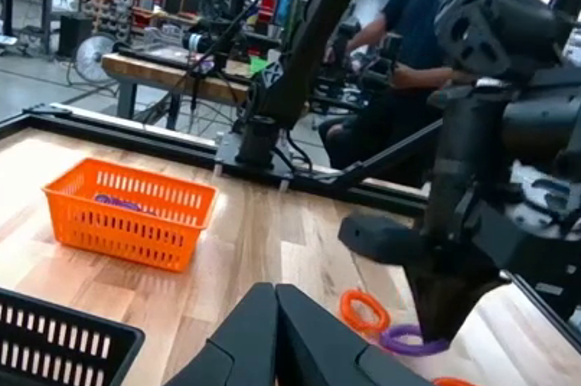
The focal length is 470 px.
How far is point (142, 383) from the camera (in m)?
0.312
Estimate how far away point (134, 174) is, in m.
0.517
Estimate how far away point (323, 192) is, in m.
0.763
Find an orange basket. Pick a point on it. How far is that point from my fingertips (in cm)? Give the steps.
Where the fingertips would meet: pixel (281, 309), depth ≈ 11.0 cm
Orange basket: pixel (146, 235), depth ≈ 42.9 cm
Forward = object depth - fingertip depth = 42.9 - 11.0 = 31.9 cm
Right of the fingertips ≈ -9.5 cm
Down from the fingertips ≈ -1.2 cm
Total distance = sqrt(forward^2 + right^2 + down^2) = sqrt(31.9^2 + (-9.5)^2 + (-1.2)^2) = 33.3 cm
